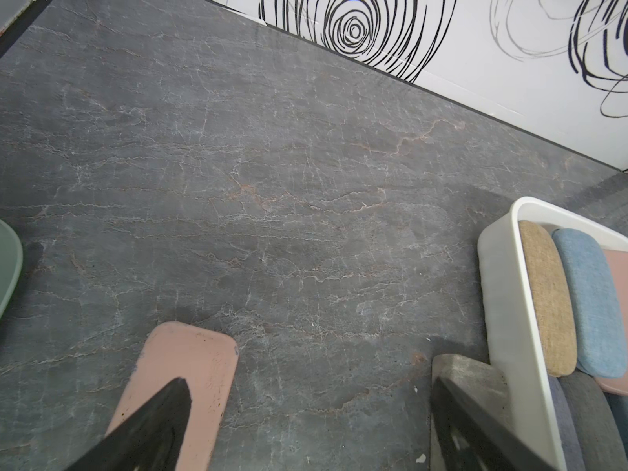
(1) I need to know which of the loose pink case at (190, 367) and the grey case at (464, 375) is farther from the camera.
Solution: The grey case sits farther back.
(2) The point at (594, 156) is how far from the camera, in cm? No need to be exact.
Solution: Looks like 62cm.
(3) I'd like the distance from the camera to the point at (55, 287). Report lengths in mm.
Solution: 210mm.
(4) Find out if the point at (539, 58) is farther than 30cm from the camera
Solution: yes
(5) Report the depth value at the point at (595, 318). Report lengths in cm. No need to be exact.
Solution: Close to 28cm.
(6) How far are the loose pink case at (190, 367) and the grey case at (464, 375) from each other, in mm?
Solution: About 247mm.
